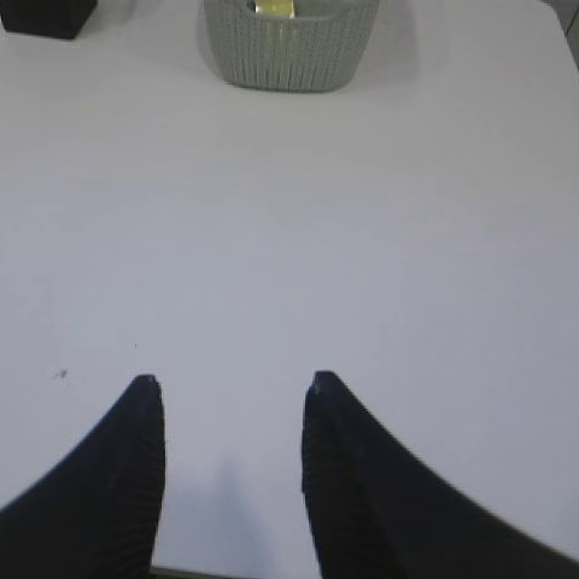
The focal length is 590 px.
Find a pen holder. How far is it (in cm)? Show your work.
Pixel: (308, 53)
Edges: (211, 45), (364, 45)
Span in pixels = 364 − 211 = 153 px
Physical span ≈ 13.0 cm
Distance = focal length × physical span / span in pixels = 590 × 13.0 / 153 = 50.1 cm
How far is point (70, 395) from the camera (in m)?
0.35
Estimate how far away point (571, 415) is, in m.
0.35
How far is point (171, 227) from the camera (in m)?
0.44
